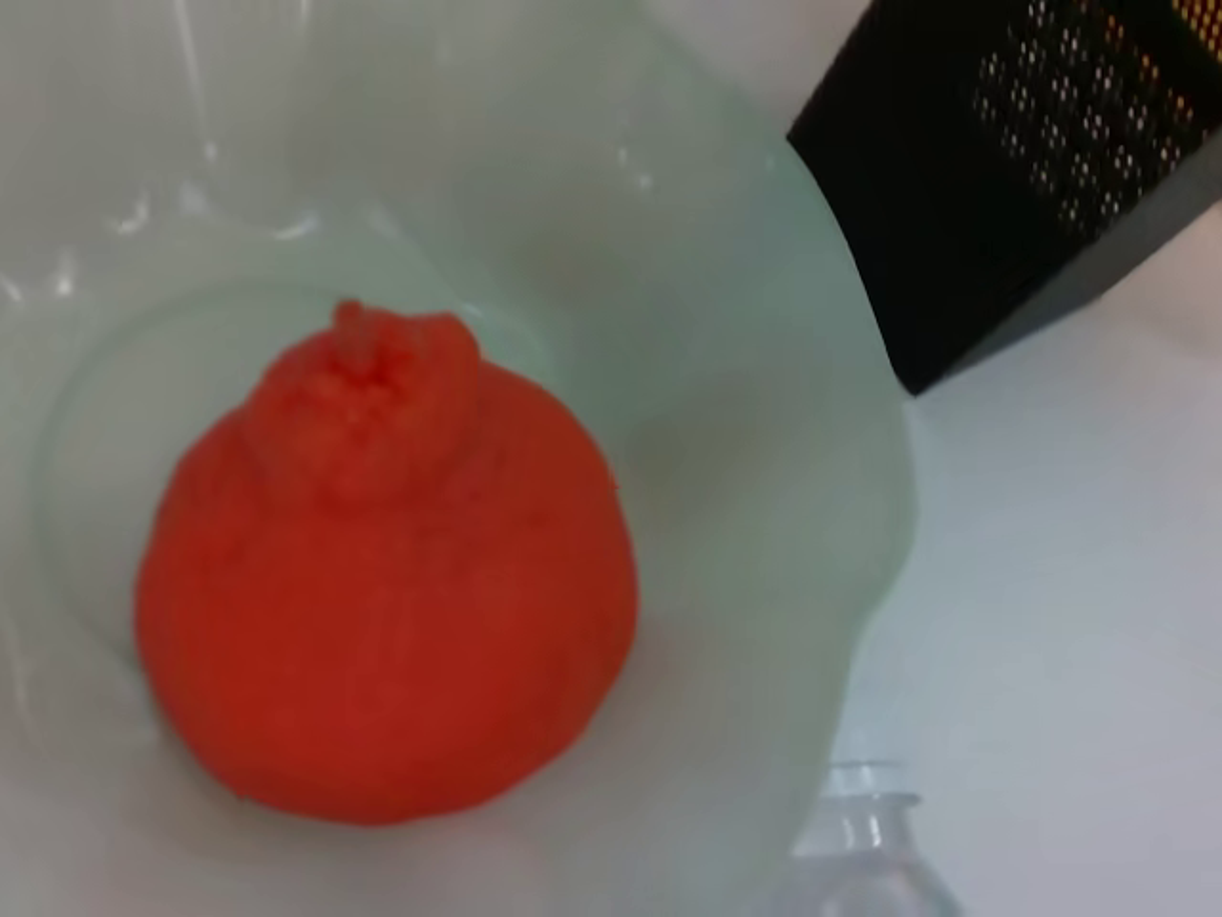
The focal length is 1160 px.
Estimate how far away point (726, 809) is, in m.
0.182
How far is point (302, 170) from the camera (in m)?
0.255
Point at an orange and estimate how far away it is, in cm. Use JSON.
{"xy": [384, 595], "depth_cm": 16.7}
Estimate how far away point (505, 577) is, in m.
0.173
